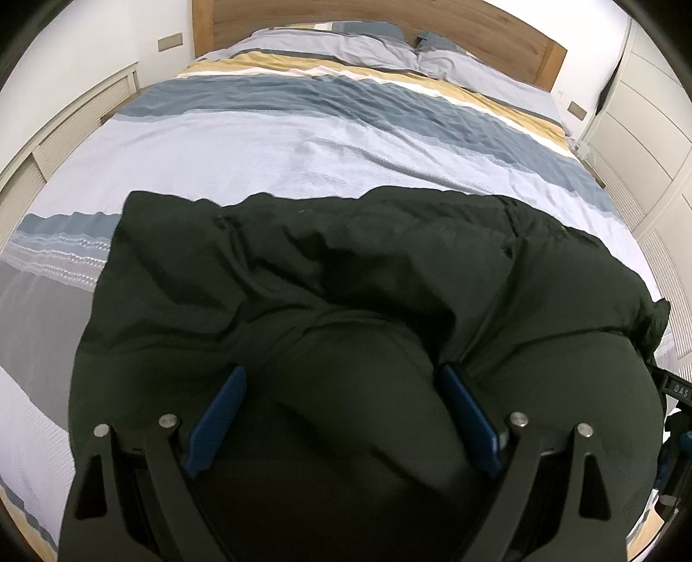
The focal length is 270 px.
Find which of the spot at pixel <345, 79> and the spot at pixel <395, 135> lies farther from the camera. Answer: spot at pixel <345, 79>
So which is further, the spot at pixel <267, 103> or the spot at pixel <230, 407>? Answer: spot at pixel <267, 103>
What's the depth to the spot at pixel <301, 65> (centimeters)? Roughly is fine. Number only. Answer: 60
